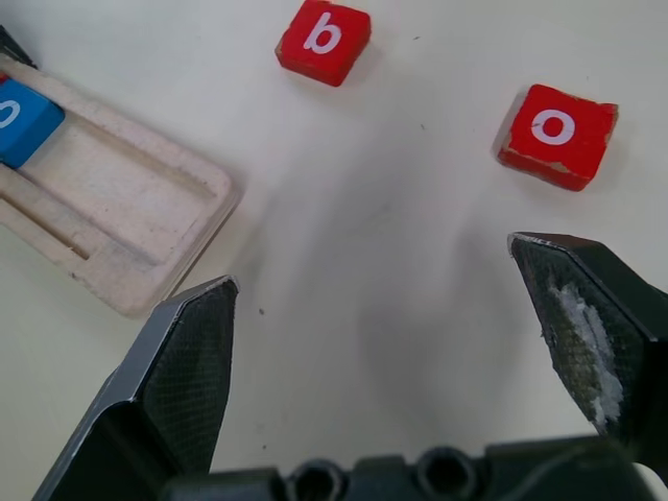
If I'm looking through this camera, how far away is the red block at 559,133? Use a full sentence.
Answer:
Relative to the camera, the red block at 559,133 sits at a depth of 13.6 cm.
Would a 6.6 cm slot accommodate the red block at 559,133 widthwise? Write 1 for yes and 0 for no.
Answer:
1
